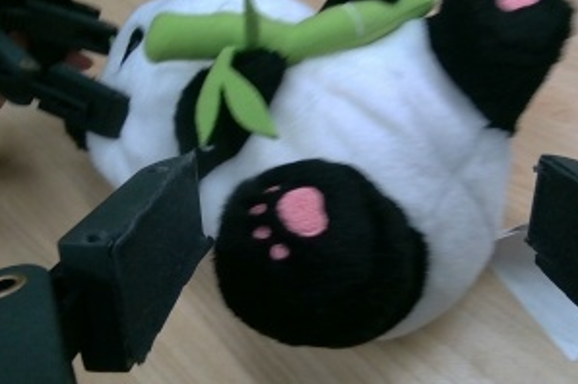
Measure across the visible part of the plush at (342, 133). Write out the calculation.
Actual size ≈ 20.0 cm
Endpoints: (111, 50), (505, 192)
Size in pixels = sqrt((505 - 111)^2 + (192 - 50)^2) = 419 px
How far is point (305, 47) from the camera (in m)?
0.158
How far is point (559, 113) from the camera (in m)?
0.274
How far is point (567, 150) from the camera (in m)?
0.254
